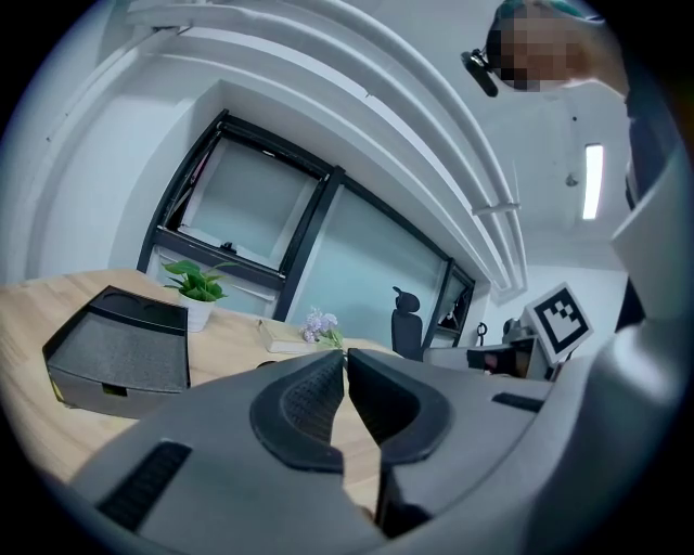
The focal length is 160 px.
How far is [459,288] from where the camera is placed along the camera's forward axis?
90.24 inches

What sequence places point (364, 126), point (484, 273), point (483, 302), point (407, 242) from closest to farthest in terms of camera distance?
point (364, 126), point (407, 242), point (484, 273), point (483, 302)

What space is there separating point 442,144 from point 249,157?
125.7cm

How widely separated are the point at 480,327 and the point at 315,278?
2.32m

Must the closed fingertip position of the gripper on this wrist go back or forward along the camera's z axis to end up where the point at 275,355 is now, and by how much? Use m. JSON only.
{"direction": "forward", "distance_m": 0.329}

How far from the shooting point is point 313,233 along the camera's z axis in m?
1.00

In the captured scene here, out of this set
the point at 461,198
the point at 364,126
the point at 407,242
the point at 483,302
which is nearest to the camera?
the point at 364,126

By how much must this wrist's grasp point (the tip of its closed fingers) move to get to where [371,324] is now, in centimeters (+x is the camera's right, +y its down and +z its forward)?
(21.8, 40.4, 132.0)

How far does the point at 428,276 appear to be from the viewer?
1.79 m

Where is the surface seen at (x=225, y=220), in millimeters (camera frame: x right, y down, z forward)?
(-791, -350, 898)

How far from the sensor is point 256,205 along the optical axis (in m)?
0.97

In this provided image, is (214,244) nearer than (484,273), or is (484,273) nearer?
(214,244)

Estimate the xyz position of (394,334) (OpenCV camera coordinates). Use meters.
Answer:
(0.288, 0.364, 0.931)

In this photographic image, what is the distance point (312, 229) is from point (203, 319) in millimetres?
779

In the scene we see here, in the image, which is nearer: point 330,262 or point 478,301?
point 330,262

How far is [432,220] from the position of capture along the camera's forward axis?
1.31 metres

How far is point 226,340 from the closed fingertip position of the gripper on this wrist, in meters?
0.46

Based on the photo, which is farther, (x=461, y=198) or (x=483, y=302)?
(x=483, y=302)

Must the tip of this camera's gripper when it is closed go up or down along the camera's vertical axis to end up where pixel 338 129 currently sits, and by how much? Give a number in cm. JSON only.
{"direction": "up", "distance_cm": 90.6}

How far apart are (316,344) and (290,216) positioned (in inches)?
35.18

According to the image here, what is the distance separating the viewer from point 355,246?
50.47 inches

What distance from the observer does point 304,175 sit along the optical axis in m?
1.06

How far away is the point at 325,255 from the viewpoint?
117.4 cm

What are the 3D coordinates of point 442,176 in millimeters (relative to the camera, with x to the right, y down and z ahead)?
(740, -753, 1038)

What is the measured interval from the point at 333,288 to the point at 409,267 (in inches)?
33.54

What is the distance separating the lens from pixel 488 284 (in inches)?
82.12

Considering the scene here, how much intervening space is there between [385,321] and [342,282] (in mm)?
617
